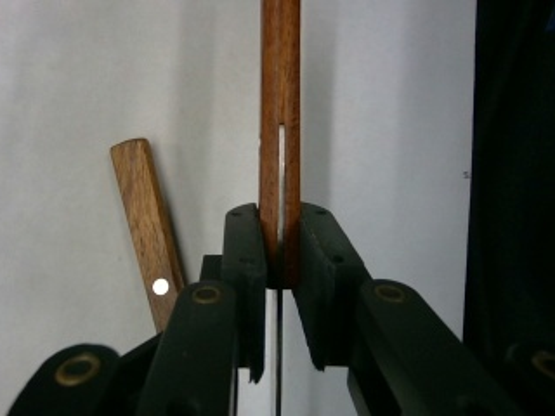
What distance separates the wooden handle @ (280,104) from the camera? 8.6 cm
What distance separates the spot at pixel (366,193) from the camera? 16.1 cm
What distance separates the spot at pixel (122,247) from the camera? 15.3 cm
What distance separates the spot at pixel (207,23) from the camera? 16.5 cm
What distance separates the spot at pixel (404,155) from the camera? 16.4 cm
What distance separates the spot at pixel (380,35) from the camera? 16.9 cm
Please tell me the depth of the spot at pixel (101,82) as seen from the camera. 16.0 cm
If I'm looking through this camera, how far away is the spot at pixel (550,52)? 21.4 cm
